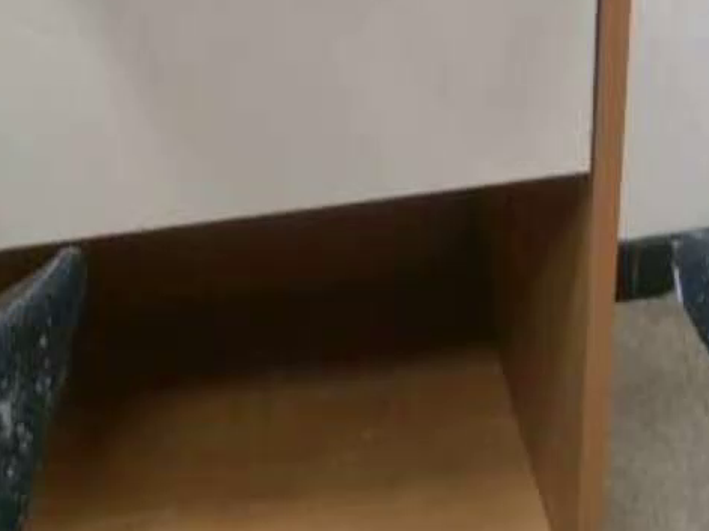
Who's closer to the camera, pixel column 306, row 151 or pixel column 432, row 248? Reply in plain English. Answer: Pixel column 306, row 151 is closer.
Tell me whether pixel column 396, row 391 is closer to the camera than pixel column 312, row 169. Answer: No
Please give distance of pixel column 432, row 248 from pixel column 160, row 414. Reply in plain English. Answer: Roughly 26.9 cm in a straight line.
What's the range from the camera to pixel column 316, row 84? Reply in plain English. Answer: 30.3 cm.
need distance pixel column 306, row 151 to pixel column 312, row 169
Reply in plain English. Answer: ~0.7 cm
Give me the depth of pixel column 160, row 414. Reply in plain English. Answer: Looks like 60.1 cm.
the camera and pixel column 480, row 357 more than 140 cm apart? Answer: No
